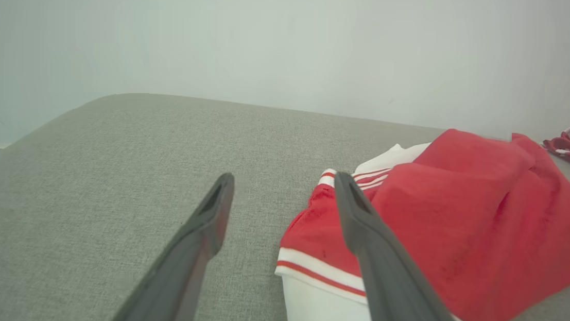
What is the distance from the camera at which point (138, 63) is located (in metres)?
0.576

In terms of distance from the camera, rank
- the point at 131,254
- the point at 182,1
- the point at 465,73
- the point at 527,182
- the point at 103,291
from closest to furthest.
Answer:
the point at 103,291 < the point at 131,254 < the point at 527,182 < the point at 182,1 < the point at 465,73

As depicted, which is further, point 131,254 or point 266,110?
point 266,110

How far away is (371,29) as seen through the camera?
547 millimetres

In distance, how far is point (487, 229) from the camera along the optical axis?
0.185m

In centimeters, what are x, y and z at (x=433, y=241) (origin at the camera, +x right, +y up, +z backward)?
(10.5, -5.7, -17.1)

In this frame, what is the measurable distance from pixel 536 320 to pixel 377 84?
53.0cm

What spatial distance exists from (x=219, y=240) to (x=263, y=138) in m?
0.255

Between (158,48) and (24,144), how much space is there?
0.361 m

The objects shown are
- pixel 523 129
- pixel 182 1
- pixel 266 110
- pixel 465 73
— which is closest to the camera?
pixel 266 110

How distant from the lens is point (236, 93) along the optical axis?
61.3cm

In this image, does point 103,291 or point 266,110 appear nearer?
point 103,291

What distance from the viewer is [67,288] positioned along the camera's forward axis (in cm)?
15.4

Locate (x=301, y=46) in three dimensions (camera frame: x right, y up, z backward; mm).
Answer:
(38, 256, -564)

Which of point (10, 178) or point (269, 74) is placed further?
point (269, 74)

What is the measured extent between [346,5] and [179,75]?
0.404 metres

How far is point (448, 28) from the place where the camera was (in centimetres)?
54.4

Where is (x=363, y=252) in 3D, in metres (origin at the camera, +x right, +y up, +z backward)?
(0.024, -0.029, -0.076)

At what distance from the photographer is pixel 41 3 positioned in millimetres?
507

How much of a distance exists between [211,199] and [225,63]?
0.557 meters

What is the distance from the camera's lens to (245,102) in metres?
0.624

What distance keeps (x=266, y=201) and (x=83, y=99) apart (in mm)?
655

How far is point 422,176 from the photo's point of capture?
0.204 m
